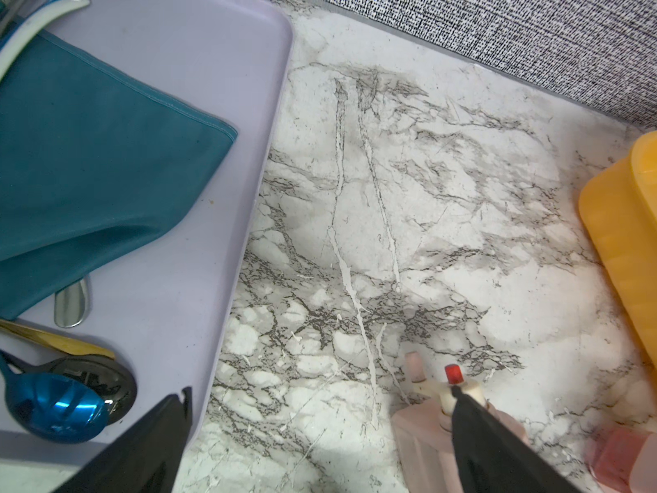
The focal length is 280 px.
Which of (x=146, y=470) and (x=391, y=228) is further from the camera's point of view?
(x=391, y=228)

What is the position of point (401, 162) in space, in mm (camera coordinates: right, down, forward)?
(72, -78, 280)

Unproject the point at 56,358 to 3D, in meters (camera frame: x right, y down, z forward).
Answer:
(-0.178, 0.069, 0.168)

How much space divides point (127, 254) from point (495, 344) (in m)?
0.315

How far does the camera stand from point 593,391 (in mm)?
274

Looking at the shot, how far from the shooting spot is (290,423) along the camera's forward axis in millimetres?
200

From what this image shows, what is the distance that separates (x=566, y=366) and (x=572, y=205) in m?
0.165

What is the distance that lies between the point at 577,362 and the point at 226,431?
324 mm

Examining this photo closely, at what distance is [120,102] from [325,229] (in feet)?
0.633

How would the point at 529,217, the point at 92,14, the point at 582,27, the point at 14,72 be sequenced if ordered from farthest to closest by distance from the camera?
1. the point at 582,27
2. the point at 529,217
3. the point at 92,14
4. the point at 14,72

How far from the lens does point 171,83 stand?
0.234 m

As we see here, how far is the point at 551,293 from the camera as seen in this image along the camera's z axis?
0.289 metres

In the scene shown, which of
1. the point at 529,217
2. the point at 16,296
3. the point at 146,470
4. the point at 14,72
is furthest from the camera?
the point at 529,217

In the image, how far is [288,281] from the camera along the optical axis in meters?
0.224

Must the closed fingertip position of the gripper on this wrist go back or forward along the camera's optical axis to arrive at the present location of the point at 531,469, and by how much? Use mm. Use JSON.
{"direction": "back", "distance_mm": 30}

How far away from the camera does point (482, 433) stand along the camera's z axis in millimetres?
78

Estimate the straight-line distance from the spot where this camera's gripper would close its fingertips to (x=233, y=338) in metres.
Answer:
0.129

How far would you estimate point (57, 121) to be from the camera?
0.653 ft

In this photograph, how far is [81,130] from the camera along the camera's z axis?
202mm

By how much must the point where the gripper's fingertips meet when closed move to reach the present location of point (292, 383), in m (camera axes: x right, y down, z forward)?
(-0.023, 0.046, 0.112)

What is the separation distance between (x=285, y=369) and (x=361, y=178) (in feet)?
0.564

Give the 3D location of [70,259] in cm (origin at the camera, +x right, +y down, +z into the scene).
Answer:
(-17.7, 0.9, 17.8)

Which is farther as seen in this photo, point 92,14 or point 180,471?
point 92,14

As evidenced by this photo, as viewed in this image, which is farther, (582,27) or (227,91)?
(582,27)

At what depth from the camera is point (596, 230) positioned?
0.987 ft

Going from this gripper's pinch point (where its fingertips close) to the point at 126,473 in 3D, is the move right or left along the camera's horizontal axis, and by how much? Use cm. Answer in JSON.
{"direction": "left", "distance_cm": 4.4}

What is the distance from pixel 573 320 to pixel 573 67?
0.299m
